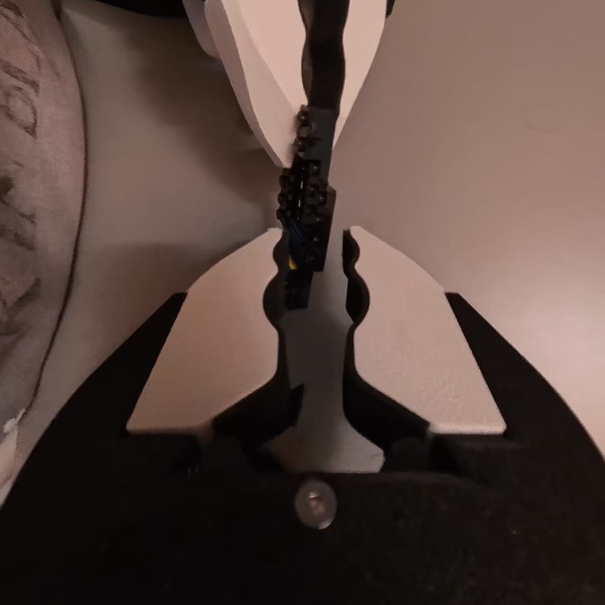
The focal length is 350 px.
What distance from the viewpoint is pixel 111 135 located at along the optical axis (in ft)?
0.671

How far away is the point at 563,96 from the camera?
0.163 m

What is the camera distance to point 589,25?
160 millimetres

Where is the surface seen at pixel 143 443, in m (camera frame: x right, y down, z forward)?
(-0.027, 0.023, 0.066)

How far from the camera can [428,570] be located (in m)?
0.048

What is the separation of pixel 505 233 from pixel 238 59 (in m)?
0.145

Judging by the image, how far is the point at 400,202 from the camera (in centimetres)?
17.7

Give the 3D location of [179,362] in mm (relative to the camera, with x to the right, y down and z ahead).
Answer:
(-26, 11, 78)

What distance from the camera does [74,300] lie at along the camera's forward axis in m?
0.207

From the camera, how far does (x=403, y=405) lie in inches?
2.72

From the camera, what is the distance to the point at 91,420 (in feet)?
0.227

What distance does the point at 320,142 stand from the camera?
0.113 metres

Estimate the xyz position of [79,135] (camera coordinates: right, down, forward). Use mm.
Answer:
(-127, -98, 196)

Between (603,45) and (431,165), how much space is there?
107mm

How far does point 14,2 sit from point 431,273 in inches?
10.09
